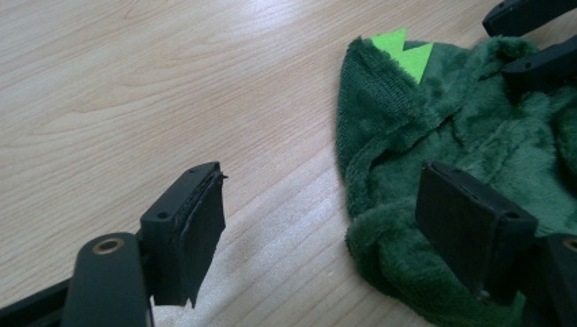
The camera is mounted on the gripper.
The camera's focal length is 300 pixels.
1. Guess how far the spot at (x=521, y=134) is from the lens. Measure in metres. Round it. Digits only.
0.14
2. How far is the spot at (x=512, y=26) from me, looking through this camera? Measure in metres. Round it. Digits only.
0.17
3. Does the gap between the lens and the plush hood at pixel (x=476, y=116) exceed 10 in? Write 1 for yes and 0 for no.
0
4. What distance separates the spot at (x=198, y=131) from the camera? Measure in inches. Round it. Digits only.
6
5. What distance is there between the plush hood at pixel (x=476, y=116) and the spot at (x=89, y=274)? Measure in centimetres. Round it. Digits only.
17
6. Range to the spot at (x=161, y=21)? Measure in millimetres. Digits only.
190
